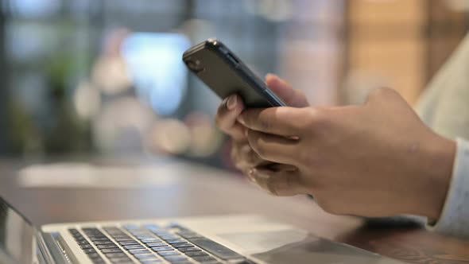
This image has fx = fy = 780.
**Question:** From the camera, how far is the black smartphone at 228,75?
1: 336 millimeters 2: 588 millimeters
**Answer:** 2

